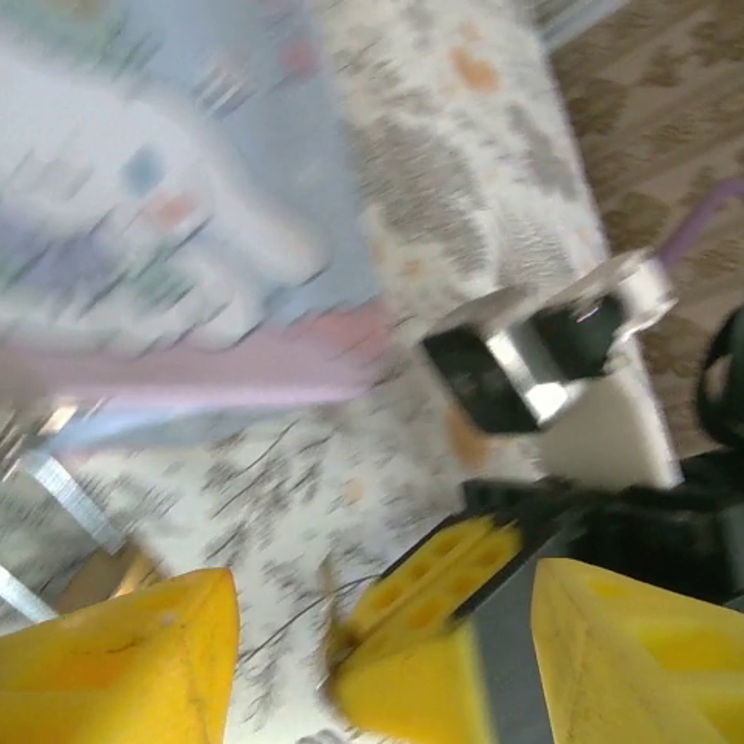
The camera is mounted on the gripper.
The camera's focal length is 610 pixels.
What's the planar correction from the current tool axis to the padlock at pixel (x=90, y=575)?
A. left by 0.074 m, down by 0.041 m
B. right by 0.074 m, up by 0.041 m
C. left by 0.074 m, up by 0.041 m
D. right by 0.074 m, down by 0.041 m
A.
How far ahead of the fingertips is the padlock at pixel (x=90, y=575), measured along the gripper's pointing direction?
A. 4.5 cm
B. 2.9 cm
A.
